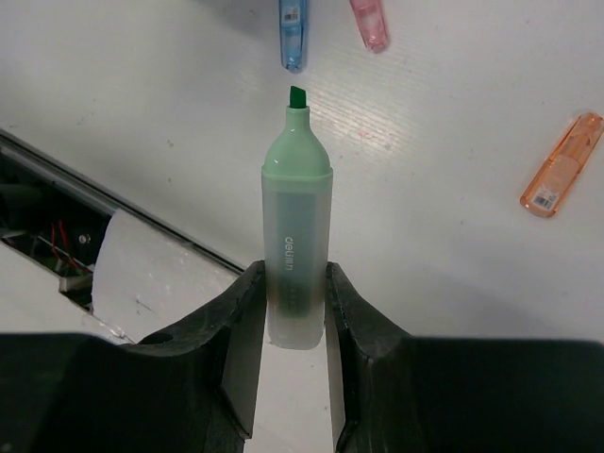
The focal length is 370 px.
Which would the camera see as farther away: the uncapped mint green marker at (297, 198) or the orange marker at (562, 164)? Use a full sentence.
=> When the uncapped mint green marker at (297, 198) and the orange marker at (562, 164) are compared by camera distance, the farther is the orange marker.
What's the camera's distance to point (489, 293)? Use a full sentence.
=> Along the camera's viewing axis, point (489, 293) is 32.2 cm out.
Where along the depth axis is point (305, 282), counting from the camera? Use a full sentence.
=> Relative to the camera, point (305, 282) sits at a depth of 13.7 cm.
